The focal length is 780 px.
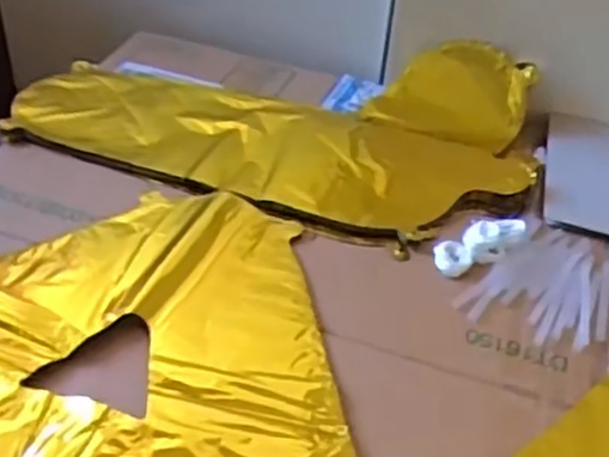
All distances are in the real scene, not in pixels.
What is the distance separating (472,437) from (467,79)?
0.363 metres

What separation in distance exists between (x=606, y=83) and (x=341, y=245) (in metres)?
0.369

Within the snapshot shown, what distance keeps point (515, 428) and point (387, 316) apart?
0.106 m

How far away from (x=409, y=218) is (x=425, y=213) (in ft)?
0.042

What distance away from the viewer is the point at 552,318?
504 millimetres

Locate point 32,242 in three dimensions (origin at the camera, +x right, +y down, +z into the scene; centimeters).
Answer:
(-18.4, 0.9, 53.3)

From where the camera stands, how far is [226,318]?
477mm

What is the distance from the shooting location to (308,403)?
429 millimetres

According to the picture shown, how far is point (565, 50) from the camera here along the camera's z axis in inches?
29.55

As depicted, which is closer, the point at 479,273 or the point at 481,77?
the point at 479,273

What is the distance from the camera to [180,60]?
76.3 cm

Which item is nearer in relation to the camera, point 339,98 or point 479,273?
point 479,273

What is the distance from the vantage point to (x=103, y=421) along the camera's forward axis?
40.8 centimetres

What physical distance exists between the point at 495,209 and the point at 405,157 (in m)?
0.083

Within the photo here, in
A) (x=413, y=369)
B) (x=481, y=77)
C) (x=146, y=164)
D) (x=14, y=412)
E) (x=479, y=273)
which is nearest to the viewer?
(x=14, y=412)

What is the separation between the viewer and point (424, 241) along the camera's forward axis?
21.67 inches

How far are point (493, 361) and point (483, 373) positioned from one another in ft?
0.046

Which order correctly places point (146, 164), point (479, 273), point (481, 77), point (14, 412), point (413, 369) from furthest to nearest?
1. point (481, 77)
2. point (146, 164)
3. point (479, 273)
4. point (413, 369)
5. point (14, 412)

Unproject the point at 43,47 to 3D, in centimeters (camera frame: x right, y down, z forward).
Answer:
(-33.1, -23.0, 99.6)

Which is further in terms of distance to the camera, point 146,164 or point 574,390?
point 146,164

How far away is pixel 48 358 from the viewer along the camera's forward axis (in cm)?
44.7

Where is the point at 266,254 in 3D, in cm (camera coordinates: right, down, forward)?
(-2.6, 1.7, 52.9)

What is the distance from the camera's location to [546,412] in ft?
1.450
